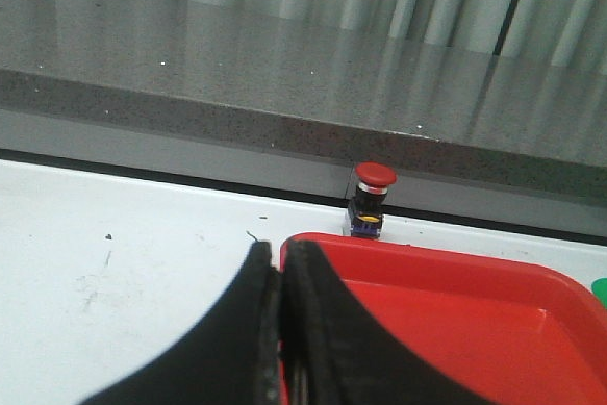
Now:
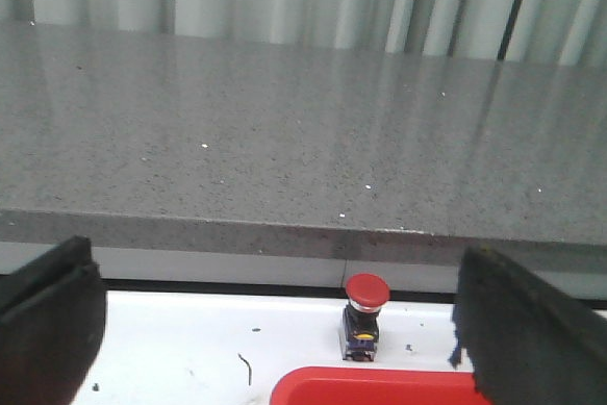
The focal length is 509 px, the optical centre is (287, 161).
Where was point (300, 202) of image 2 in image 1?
[313, 107]
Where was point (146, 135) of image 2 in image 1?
[164, 51]
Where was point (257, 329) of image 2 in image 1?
[264, 217]
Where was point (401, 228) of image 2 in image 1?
[408, 133]
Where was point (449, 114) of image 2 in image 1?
[450, 77]
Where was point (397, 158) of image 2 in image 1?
[402, 95]
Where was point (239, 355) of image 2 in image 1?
[247, 232]
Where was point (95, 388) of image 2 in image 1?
[108, 237]
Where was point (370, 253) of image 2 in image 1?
[376, 157]
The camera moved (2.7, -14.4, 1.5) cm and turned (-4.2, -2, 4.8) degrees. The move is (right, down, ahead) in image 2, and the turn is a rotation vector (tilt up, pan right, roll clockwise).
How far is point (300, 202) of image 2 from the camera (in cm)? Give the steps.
Same point in image 1: (313, 107)
Lens distortion: small
Corrected for the turn = (313, 107) rotated by (4.2, 2, -4.8) degrees = (325, 66)
Shift in y = 66 − 202 = -136 px
Pixels from centre = 66 − 161 = -95 px
Depth = (focal length × move down − pixels from centre × move ahead) / shift = (509 × (-14.4) − (-95) × 1.5) / (-136) = (-7329.6 − (-142.5)) / (-136) = -7187.1 / (-136) = 52.8 cm
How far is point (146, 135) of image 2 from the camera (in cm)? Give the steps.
Same point in image 1: (164, 51)
Lens distortion: small
Corrected for the turn = (164, 51) rotated by (4.2, 2, -4.8) degrees = (170, 23)
Shift in y = 23 − 135 = -112 px
Pixels from centre = 23 − 161 = -138 px
Depth = (focal length × move down − pixels from centre × move ahead) / shift = (509 × (-14.4) − (-138) × 1.5) / (-112) = (-7329.6 − (-207)) / (-112) = -7122.6 / (-112) = 63.6 cm
